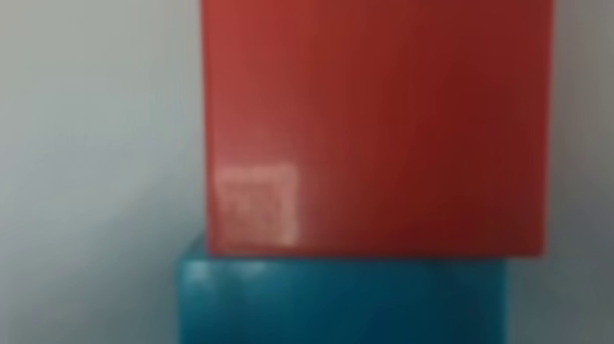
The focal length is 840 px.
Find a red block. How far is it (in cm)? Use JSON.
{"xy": [378, 38], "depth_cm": 10.1}
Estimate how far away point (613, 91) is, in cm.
13.2
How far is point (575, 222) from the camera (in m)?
0.14
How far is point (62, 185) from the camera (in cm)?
14.0
